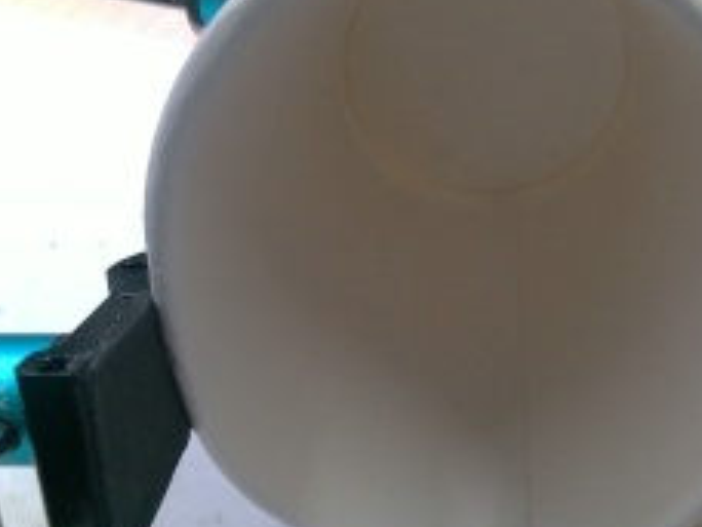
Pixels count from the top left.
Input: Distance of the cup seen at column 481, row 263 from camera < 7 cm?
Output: no
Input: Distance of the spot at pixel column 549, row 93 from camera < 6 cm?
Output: no
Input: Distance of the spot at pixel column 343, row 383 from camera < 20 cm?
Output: yes
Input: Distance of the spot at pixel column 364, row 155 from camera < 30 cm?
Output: yes
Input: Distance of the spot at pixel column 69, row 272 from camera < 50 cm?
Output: yes
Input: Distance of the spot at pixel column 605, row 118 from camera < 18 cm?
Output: yes
